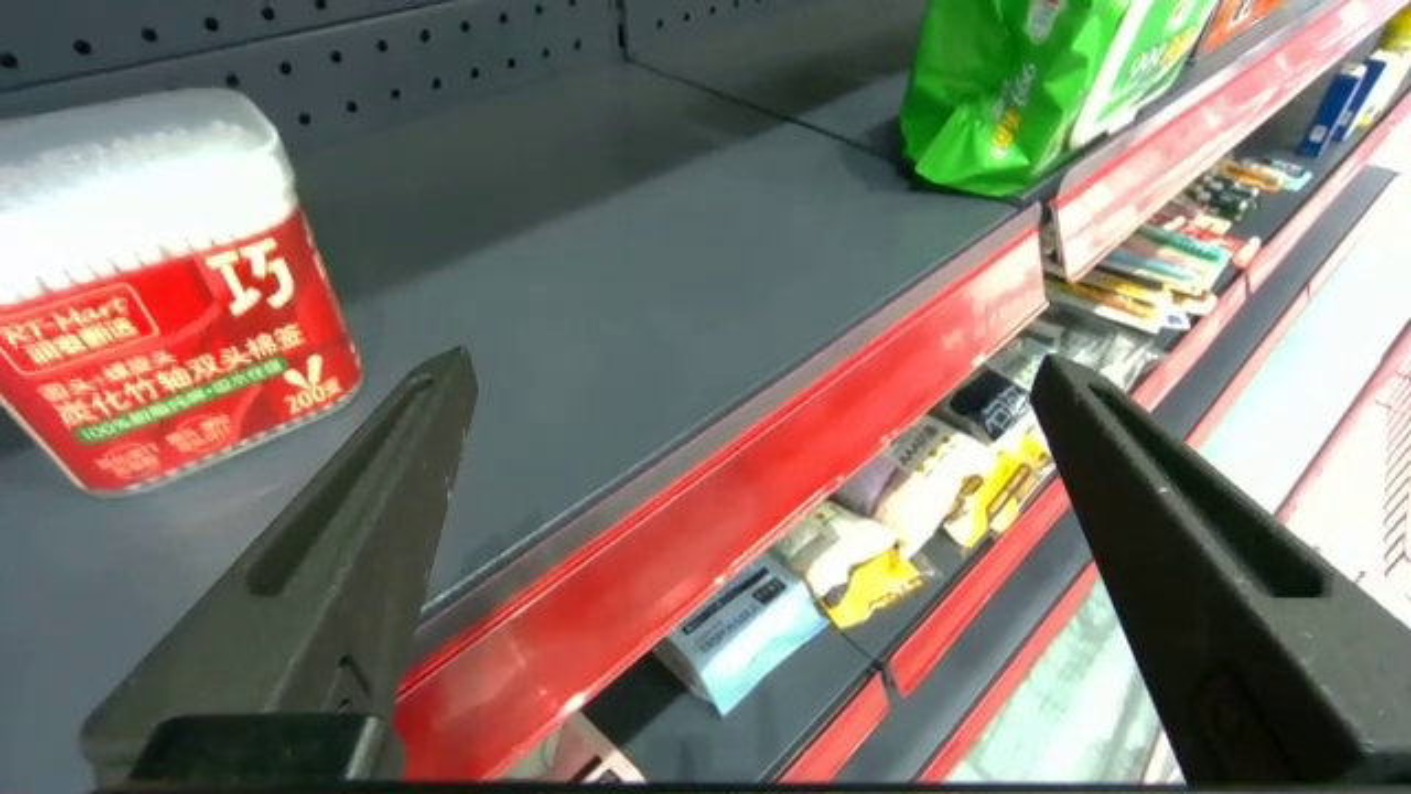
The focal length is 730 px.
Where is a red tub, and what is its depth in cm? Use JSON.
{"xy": [164, 287], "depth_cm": 18.5}
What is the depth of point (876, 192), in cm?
33.6
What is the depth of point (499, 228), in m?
0.326
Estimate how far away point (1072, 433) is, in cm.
11.4
